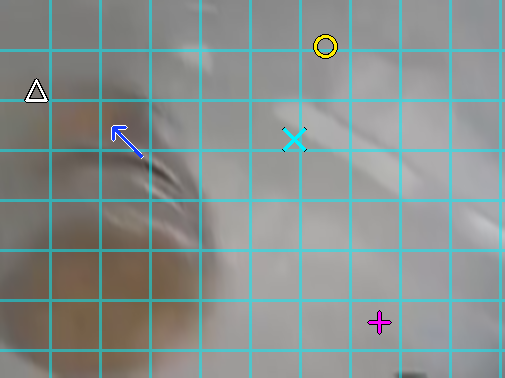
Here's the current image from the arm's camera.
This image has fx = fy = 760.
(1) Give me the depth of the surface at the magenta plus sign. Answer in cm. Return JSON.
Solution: {"answer_cm": 20.8}
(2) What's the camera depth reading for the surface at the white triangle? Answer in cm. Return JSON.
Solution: {"answer_cm": 16.6}
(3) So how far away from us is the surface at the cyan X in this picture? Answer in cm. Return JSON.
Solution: {"answer_cm": 18.3}
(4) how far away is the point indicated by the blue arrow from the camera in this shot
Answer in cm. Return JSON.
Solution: {"answer_cm": 17.3}
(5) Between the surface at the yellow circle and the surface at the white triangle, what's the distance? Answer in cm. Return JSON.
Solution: {"answer_cm": 6.4}
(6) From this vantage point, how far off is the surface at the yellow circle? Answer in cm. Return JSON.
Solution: {"answer_cm": 17.6}
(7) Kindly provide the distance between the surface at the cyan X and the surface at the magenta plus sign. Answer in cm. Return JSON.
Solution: {"answer_cm": 5.8}
